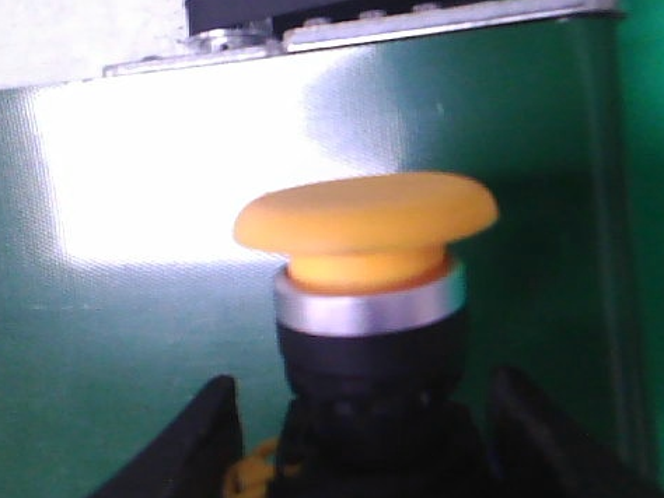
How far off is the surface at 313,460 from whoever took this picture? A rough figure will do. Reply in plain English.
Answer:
The surface at 313,460 is at a depth of 0.10 metres.
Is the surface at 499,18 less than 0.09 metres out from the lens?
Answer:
No
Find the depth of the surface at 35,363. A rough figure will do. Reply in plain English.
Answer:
From where the picture was taken, the surface at 35,363 is about 0.19 metres away.
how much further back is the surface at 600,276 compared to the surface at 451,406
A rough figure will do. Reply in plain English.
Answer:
Along the optical axis, the surface at 600,276 is offset behind the surface at 451,406 by 0.06 metres.
